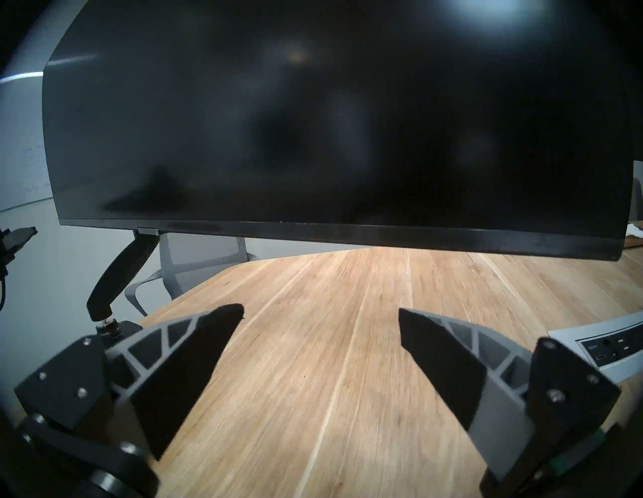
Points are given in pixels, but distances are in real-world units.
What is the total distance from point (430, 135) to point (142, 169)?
271 millimetres

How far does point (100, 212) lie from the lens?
310mm

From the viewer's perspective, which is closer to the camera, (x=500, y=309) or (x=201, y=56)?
(x=201, y=56)

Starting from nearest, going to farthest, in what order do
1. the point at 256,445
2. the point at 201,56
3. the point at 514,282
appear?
the point at 201,56 → the point at 256,445 → the point at 514,282

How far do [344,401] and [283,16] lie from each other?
0.340 meters

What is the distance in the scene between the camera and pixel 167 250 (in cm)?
122.3

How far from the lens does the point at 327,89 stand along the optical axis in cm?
14.0

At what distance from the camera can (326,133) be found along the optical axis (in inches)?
5.88

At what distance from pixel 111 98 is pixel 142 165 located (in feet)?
0.333

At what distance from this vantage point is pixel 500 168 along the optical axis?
11.7 cm

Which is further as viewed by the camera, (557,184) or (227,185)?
(227,185)

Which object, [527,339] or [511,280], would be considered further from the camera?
[511,280]

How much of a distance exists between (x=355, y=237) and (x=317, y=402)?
0.202 metres

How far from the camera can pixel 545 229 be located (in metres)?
0.116

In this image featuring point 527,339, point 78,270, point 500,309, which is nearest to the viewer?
point 527,339

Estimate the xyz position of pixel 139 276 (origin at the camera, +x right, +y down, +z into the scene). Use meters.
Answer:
(-1.332, 0.245, 1.683)

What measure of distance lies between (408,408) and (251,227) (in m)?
0.232

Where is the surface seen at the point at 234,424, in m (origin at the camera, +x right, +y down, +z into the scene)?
(-0.090, 0.195, 0.237)

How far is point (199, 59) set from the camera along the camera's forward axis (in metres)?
0.167

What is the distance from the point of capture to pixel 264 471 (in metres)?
0.183

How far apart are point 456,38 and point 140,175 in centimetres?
29.9

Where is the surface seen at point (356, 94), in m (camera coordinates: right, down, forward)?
(0.022, -0.087, 0.135)

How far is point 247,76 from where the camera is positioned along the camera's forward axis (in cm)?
15.7
